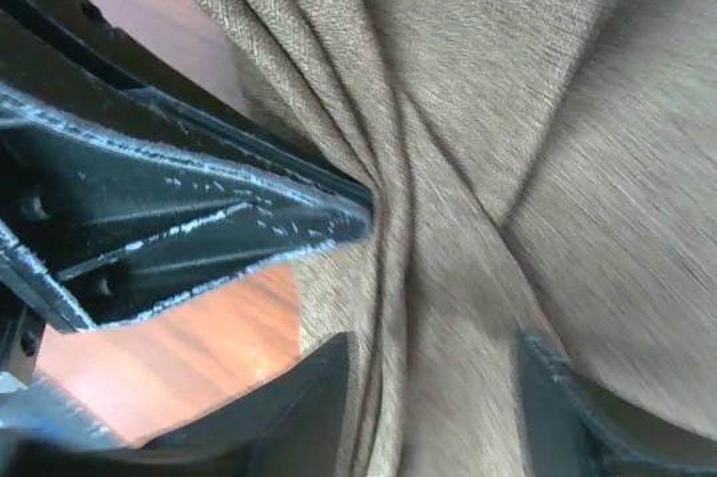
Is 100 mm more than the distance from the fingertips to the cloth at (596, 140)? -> yes
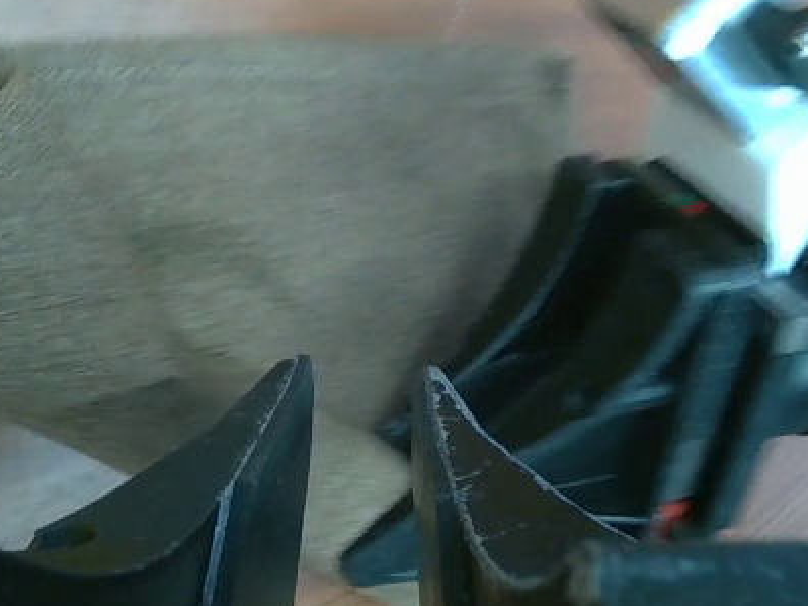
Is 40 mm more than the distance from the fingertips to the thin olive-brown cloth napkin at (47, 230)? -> no
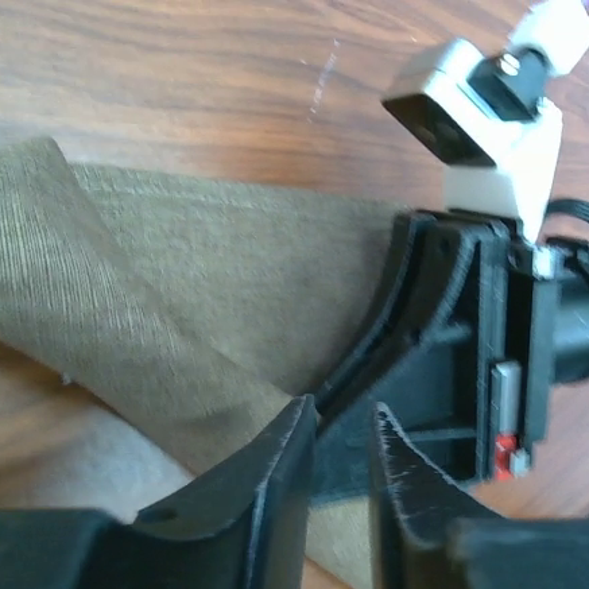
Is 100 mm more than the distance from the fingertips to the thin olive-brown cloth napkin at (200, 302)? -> yes
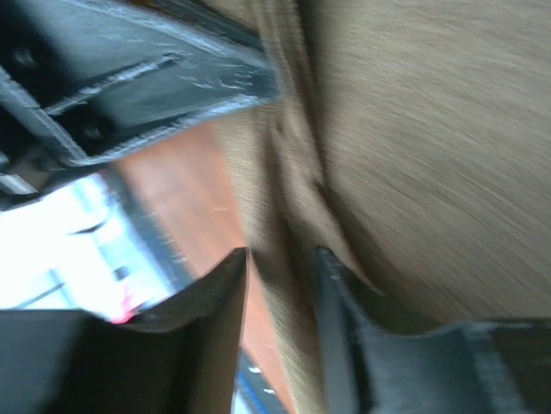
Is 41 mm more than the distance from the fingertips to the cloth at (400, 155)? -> no
